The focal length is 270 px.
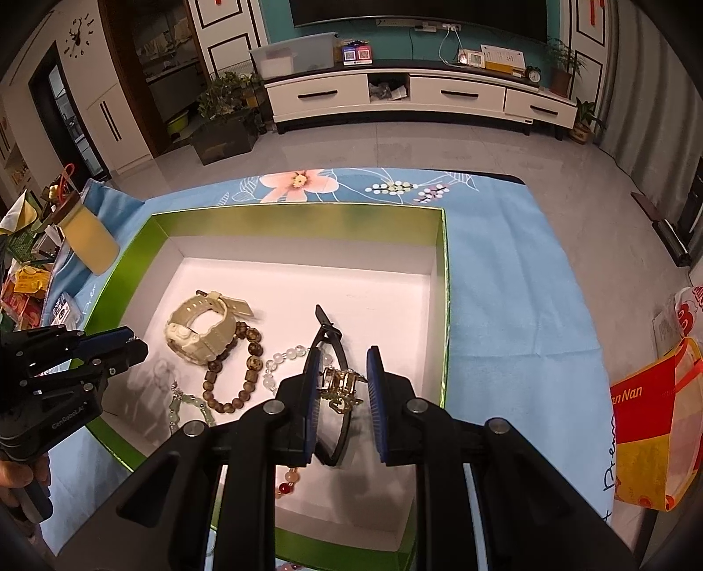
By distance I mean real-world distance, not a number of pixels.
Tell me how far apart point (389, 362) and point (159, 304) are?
0.800 feet

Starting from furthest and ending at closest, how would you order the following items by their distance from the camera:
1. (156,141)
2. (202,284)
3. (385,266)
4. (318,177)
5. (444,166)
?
1. (156,141)
2. (444,166)
3. (318,177)
4. (202,284)
5. (385,266)

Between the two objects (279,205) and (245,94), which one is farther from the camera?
(245,94)

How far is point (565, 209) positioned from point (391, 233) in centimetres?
124.0

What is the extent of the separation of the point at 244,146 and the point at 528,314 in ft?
5.583

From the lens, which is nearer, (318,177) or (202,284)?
(202,284)

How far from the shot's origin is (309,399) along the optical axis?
0.083 meters

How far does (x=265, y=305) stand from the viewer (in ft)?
0.740

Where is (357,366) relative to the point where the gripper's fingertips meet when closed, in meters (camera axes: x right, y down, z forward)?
(0.006, 0.020, 0.057)

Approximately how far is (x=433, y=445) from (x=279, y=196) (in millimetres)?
331

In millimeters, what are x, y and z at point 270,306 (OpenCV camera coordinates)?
(-65, 17, 224)

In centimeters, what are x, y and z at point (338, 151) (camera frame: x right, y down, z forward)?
(-4.0, -69.9, 128.4)

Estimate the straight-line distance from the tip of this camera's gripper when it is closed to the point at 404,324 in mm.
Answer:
83

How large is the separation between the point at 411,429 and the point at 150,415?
0.233m

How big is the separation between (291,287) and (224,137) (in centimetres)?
160.2

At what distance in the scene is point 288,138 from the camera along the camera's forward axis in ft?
4.839

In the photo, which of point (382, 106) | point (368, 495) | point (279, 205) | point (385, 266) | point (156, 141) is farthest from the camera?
point (156, 141)

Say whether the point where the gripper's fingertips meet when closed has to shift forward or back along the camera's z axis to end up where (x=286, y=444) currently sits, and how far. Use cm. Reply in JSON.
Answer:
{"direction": "back", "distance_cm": 6.4}

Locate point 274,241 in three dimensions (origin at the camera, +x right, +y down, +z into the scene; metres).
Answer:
(-0.061, -0.038, 0.223)

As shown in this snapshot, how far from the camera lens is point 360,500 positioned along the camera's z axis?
0.132m

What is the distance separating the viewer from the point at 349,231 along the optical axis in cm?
19.6

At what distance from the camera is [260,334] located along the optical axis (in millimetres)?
210

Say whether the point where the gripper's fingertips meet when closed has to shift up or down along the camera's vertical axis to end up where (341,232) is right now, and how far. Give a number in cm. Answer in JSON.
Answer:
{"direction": "up", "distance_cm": 7.6}

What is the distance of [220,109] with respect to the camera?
139.2 centimetres

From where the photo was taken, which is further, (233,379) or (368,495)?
(233,379)

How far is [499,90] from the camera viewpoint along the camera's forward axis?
1.097m

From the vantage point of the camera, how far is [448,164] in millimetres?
1134
